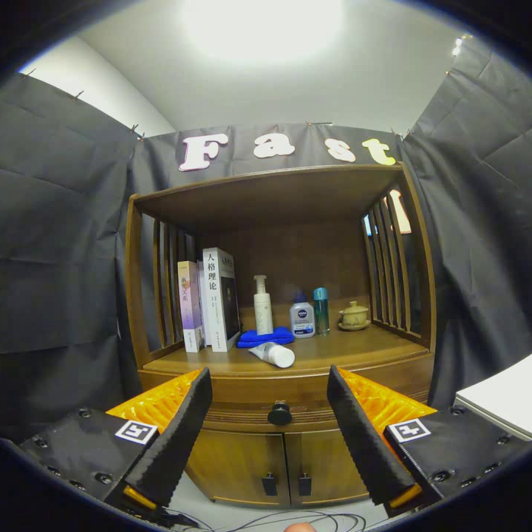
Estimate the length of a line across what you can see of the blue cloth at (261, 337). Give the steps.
Real size ≈ 12.7 cm
Opposite edges: (238, 340), (292, 334)
Apparent size = √((292 − 238)² + (340 − 334)²) = 54 px
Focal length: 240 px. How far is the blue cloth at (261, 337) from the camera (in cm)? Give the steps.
Depth = focal length × real size ÷ apparent size = 240 × 12.7 ÷ 54 = 56.4 cm
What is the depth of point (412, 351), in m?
0.359
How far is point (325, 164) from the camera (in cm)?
127.8
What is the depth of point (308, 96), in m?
1.730
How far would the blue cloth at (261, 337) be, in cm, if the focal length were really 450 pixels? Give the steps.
Depth = focal length × real size ÷ apparent size = 450 × 12.7 ÷ 54 = 105.8 cm
